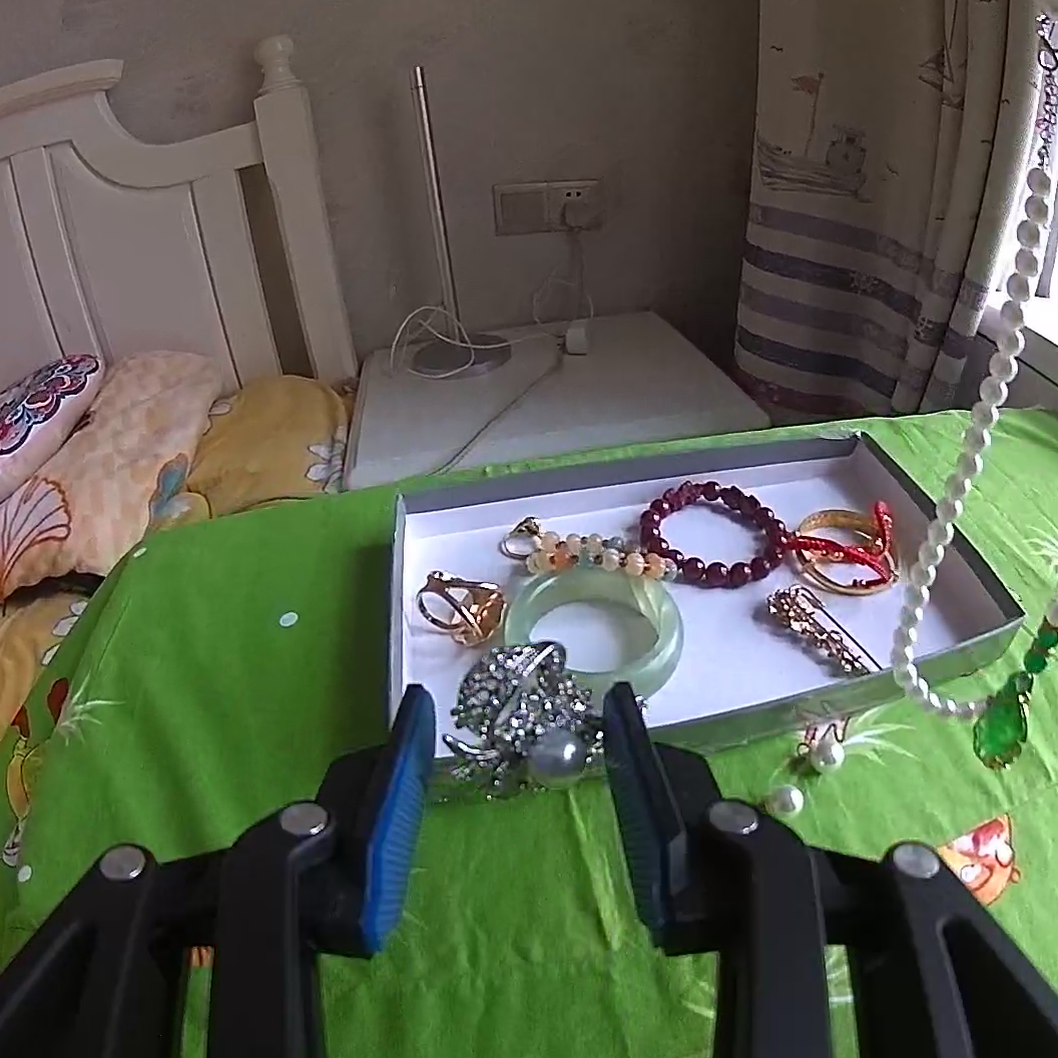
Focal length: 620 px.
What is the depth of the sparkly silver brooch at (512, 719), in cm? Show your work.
True size ≈ 2.6 cm
Endpoints: (457, 727), (593, 709)
Apparent size = √((593 - 457)² + (727 - 709)²) = 137 px
Depth = focal length × true size / apparent size = 620 × 2.6 / 137 = 11.8 cm
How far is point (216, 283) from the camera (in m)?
0.823
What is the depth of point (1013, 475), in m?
0.348
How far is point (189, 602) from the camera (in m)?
0.322
